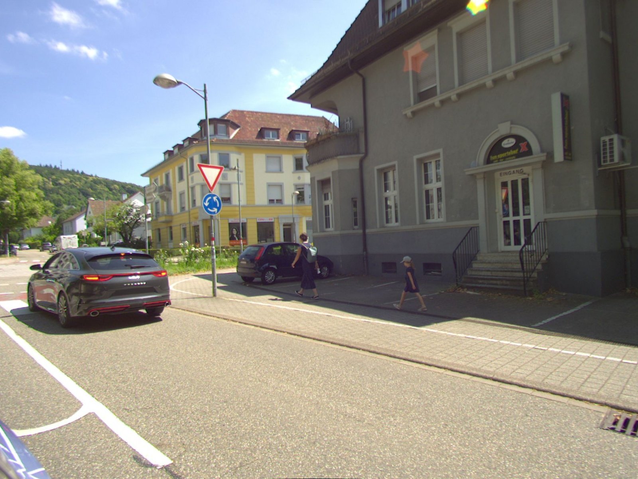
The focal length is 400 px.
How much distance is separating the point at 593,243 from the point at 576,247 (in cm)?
39

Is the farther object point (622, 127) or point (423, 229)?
point (423, 229)

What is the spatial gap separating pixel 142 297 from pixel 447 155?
32.2ft

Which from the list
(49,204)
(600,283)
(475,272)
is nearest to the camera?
(600,283)

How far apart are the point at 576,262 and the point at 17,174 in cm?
6079

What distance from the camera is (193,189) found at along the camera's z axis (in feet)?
136

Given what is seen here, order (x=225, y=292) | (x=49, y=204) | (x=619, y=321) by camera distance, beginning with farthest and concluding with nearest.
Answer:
(x=49, y=204), (x=225, y=292), (x=619, y=321)

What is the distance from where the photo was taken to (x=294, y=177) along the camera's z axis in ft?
142

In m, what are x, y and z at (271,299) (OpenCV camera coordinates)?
(-1.28, 1.55, 10.65)

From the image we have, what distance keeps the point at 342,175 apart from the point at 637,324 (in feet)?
36.6

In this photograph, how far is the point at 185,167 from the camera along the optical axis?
144 feet

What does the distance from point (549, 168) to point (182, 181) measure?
40830 mm

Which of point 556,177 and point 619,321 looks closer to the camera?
point 619,321

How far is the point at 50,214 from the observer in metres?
52.1

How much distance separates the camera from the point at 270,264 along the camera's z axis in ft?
45.2

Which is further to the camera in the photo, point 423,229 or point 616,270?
point 423,229

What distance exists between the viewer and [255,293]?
474 inches

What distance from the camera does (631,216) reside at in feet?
32.8

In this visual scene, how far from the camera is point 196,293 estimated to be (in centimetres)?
1202

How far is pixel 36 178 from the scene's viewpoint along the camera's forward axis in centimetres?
5223

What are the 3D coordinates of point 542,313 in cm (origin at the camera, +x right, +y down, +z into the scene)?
(444, 142, 791)

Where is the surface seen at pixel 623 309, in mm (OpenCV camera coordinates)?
(6149, 1366, 8035)

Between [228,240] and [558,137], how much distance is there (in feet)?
113
